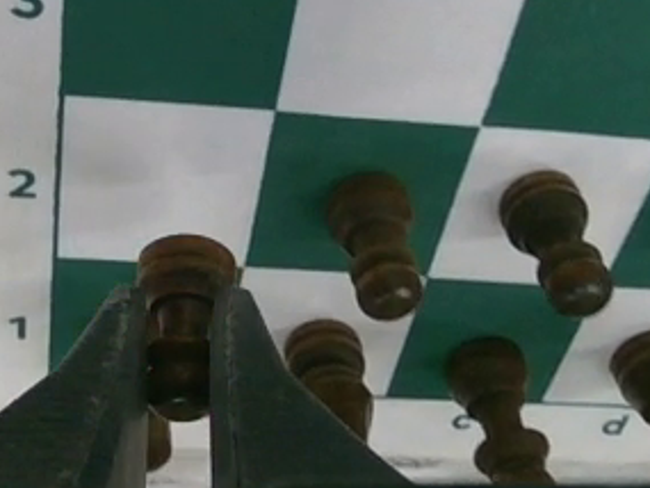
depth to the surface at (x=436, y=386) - 22.5cm
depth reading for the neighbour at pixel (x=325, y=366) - 20.5cm
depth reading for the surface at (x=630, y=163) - 18.9cm
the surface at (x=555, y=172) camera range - 18.8cm
